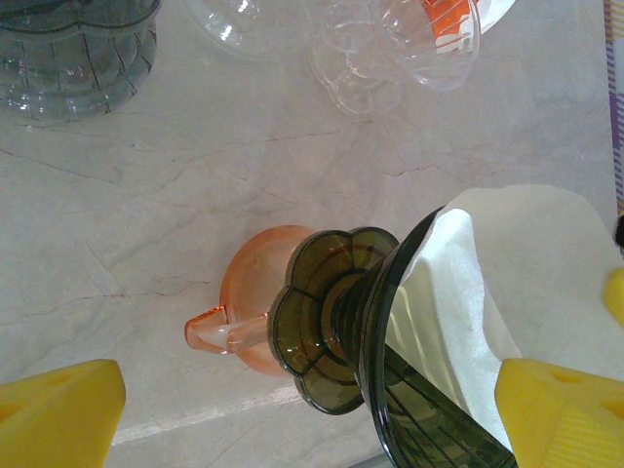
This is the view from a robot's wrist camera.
So is the orange cup at column 249, row 283 left of the fingers, or right of them?
Answer: left
distance from camera to the orange cup at column 249, row 283 (inches)? Number only.
Answer: 9.9
